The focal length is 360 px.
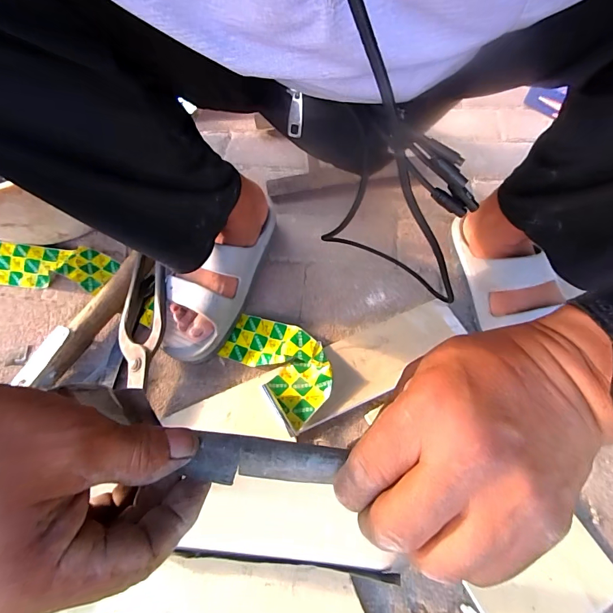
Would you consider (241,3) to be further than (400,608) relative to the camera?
No

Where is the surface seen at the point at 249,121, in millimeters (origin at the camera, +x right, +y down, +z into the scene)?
(-113, -364, 713)

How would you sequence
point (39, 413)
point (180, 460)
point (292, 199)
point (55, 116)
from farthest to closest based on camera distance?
point (292, 199) > point (55, 116) > point (180, 460) > point (39, 413)

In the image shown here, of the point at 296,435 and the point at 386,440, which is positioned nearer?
the point at 386,440

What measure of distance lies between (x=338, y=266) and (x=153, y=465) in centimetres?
42.3

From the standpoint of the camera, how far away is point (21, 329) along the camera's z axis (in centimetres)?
52.4

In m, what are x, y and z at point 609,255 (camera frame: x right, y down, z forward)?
(0.277, -0.047, 0.330)

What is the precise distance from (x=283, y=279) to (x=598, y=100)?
0.401m

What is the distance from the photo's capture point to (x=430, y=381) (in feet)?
0.522

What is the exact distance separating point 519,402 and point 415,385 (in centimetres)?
4.2

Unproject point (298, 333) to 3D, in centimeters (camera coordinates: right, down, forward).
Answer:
(-1.0, 3.6, 47.5)

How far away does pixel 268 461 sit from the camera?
19.8 cm

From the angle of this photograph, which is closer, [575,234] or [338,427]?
[575,234]

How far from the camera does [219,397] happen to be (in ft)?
1.495

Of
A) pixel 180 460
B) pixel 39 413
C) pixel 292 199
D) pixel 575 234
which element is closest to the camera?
pixel 39 413

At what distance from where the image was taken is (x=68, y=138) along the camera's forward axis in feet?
0.745

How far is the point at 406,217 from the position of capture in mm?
589

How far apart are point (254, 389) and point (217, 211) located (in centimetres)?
22.1

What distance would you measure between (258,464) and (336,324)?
12.63 inches

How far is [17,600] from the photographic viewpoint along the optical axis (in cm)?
12.2

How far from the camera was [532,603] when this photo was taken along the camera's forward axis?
34.4 cm

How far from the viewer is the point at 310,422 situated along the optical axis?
0.426m

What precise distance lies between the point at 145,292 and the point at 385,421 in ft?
1.519
